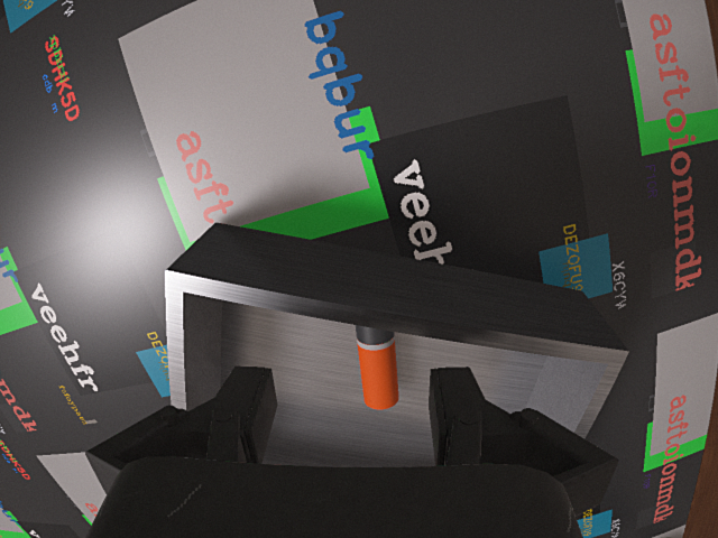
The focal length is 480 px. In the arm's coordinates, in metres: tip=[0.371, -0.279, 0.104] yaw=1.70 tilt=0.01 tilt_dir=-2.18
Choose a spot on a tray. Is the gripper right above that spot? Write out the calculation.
Tray: pixel (378, 299)
Where the gripper would land: (358, 322)
Error right in the picture ≈ 0.008 m
Error up in the picture ≈ 0.021 m
Picture right, in the arm's axes = (cos(yaw), sin(yaw)) = (cos(1.70), sin(1.70)) = (-0.129, 0.992)
Picture up, in the arm's axes = (-sin(yaw), cos(yaw)) = (-0.992, -0.129)
Move = error right × picture right + error up × picture up = 0.008 × (-0.129, 0.992) + 0.021 × (-0.992, -0.129) = (-0.022, 0.005) m
Goal = tip + move = (0.371, -0.279) + (-0.022, 0.005) = (0.349, -0.274) m
Distance to move = √((-0.022)² + 0.005²) = 0.023 m
Lined up (within 0.02 m)? 0.023 ≥ 0.02, so no
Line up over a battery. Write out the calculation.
Battery: pixel (377, 367)
Where the gripper would land: (358, 322)
Error right in the picture ≈ 0.007 m
Error up in the picture ≈ -0.018 m
Picture right, in the arm's axes = (cos(yaw), sin(yaw)) = (cos(1.70), sin(1.70)) = (-0.129, 0.992)
Picture up, in the arm's axes = (-sin(yaw), cos(yaw)) = (-0.992, -0.129)
Move = error right × picture right + error up × picture up = 0.007 × (-0.129, 0.992) + (-0.018) × (-0.992, -0.129) = (0.017, 0.009) m
Goal = tip + move = (0.371, -0.279) + (0.017, 0.009) = (0.388, -0.270) m
Distance to move = √(0.017² + 0.009²) = 0.019 m
Already lined up (within 0.02 m)? 0.019 < 0.02, so yes
